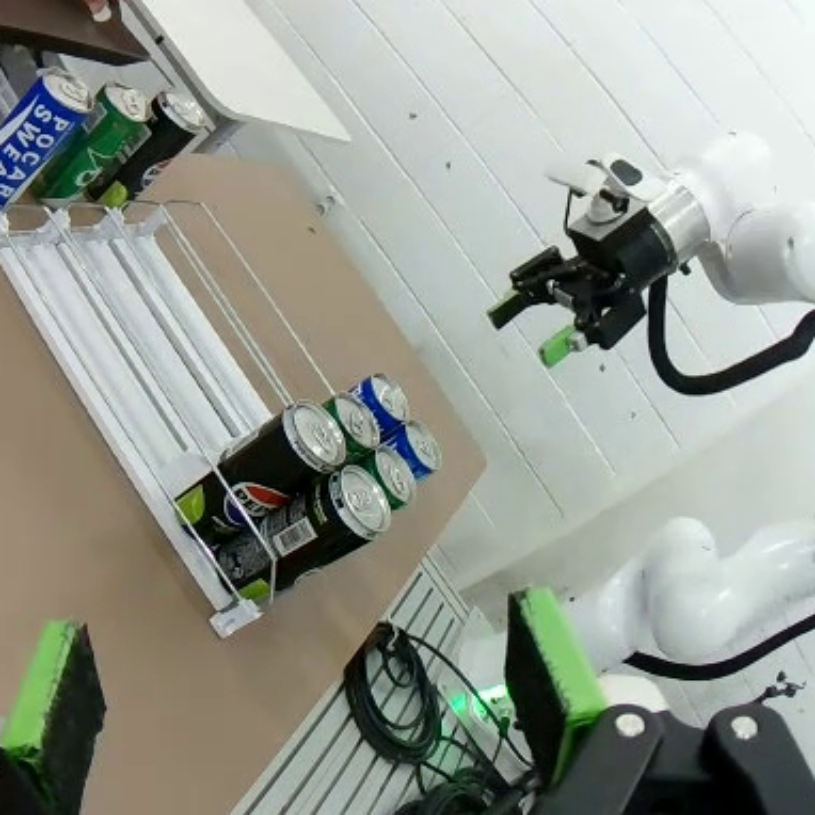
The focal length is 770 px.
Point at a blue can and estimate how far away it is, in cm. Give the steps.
Pixel: (380, 393)
Edge pixels: (367, 379), (400, 423)
Size in pixels = √((400 − 367)² + (423 − 379)²) = 55 px
Physical size ≈ 4.8 cm
Depth = focal length × physical size ÷ size in pixels = 770 × 4.8 ÷ 55 = 67.2 cm
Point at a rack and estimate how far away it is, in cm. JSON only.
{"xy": [144, 331], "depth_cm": 68.8}
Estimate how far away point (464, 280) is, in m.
2.131
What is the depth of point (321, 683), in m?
0.619
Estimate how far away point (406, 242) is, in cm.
218.2
